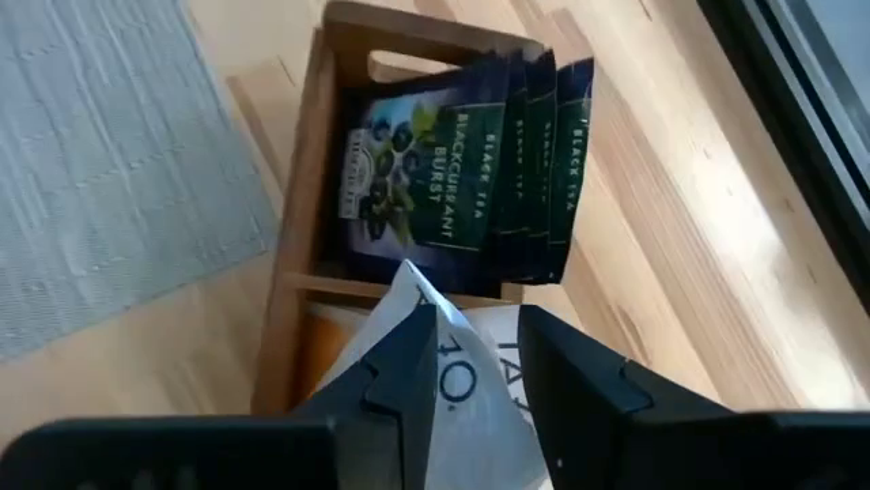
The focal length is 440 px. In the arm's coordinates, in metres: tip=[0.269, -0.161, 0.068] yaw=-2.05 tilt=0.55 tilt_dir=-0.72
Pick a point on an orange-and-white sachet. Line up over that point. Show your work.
Orange-and-white sachet: at (468, 374)
Where the gripper would land: (473, 322)
Error right in the image ≈ -0.004 m
Error up in the image ≈ -0.012 m
Image right, in the arm's axes = (cos(yaw), sin(yaw)) = (cos(-2.05), sin(-2.05)) = (-0.461, -0.887)
Image up, in the arm's axes = (-sin(yaw), cos(yaw)) = (0.887, -0.461)
Move = error right * image right + error up * image up = -0.004 * (-0.461, -0.887) + (-0.012) * (0.887, -0.461) = (-0.009, 0.009) m
Goal = tip + move = (0.269, -0.161) + (-0.009, 0.009) = (0.260, -0.152) m
Length of the move = sqrt((-0.009)^2 + 0.009^2) = 0.013 m
Lined up before the move (within 0.02 m)? 0.013 < 0.02, so yes
